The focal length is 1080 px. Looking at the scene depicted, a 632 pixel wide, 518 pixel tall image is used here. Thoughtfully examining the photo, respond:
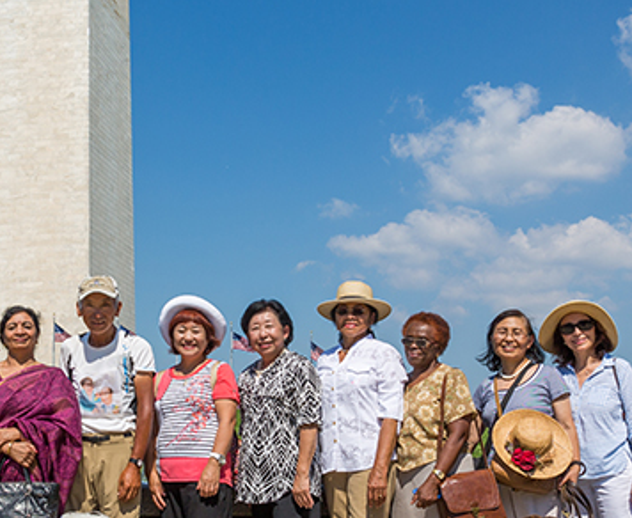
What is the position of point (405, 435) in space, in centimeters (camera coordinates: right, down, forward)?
(36, 73, 470)

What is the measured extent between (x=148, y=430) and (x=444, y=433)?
1.23 meters

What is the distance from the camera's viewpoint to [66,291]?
44.6ft

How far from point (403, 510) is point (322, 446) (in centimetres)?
42

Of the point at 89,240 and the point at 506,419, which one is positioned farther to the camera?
the point at 89,240

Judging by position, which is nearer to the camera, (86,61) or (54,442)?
(54,442)

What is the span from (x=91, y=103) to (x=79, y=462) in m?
9.73

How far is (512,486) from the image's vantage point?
4648mm

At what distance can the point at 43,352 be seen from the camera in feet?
44.1

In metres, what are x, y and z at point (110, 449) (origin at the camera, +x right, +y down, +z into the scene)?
(-0.88, 0.82, 4.67)

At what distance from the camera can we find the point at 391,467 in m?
4.62

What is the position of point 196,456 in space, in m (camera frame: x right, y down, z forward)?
(-0.50, 0.82, 4.57)

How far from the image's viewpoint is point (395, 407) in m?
4.62

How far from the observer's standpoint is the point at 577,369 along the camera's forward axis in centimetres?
504

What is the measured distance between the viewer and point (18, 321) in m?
4.45

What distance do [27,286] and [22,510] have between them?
31.4ft

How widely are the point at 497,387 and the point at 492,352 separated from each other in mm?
160

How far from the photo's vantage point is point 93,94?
1376cm

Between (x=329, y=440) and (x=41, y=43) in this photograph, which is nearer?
(x=329, y=440)

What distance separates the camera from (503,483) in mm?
4651

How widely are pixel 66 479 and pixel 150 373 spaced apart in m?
0.55
